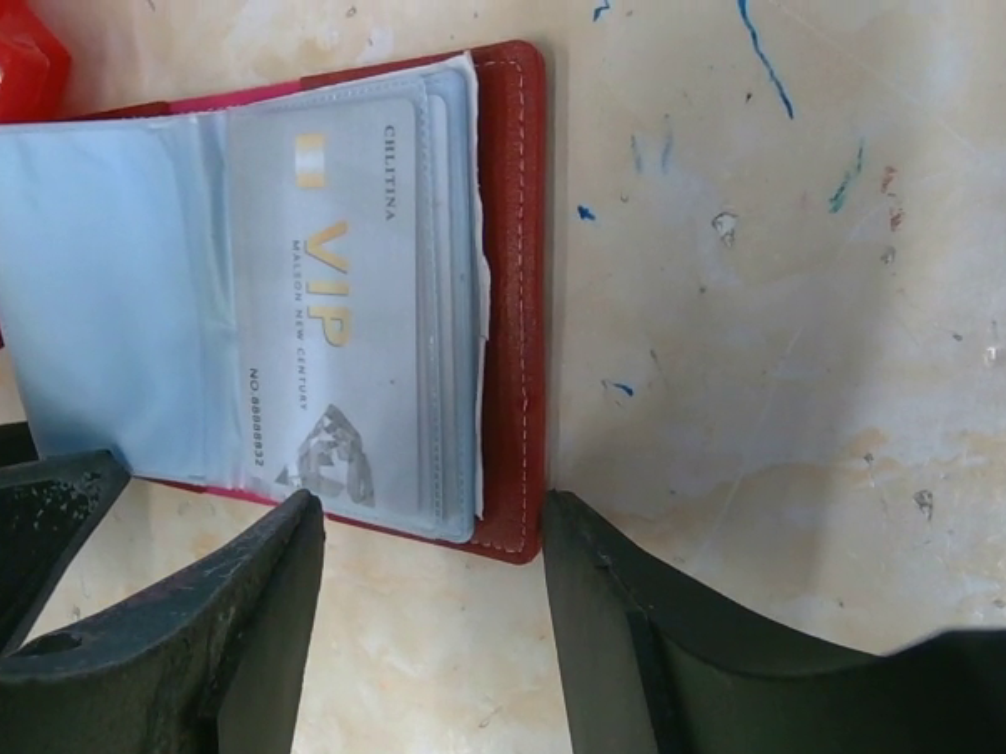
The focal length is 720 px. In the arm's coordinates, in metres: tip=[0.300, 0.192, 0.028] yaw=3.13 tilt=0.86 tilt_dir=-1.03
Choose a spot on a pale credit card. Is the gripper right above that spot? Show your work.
Pale credit card: at (321, 159)
Spot straight below the gripper: (451, 497)
Gap right in the picture ≈ -0.029 m
Gap up in the picture ≈ 0.071 m
Picture right, in the arm's axes = (cos(yaw), sin(yaw)) = (cos(3.13), sin(3.13)) = (-1.000, 0.012)
Picture up, in the arm's axes = (-sin(yaw), cos(yaw)) = (-0.012, -1.000)
Move = gap right × picture right + gap up × picture up = -0.029 × (-1.000, 0.012) + 0.071 × (-0.012, -1.000) = (0.028, -0.071) m
New position = tip + move = (0.300, 0.192) + (0.028, -0.071) = (0.328, 0.121) m
Length of the move = √(0.028² + (-0.071)²) = 0.076 m
Lined up (within 0.02 m)? 0.076 ≥ 0.02, so no
